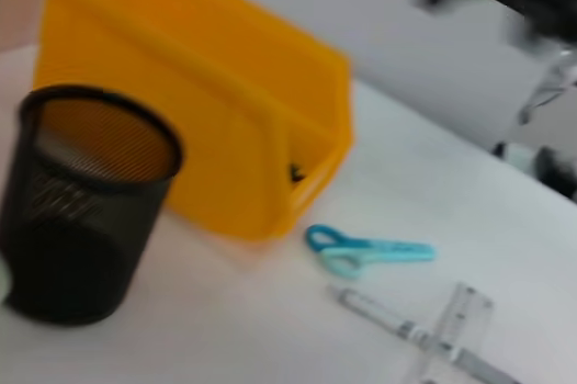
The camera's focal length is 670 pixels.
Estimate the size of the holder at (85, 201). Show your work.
Physical size ≈ 12.3 cm
Edge pixels: (61, 325), (109, 94)
Size in the image = sqrt((109 - 61)^2 + (325 - 94)^2) = 236 px
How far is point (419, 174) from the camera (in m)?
0.66
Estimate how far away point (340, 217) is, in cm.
53.8
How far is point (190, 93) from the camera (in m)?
0.41
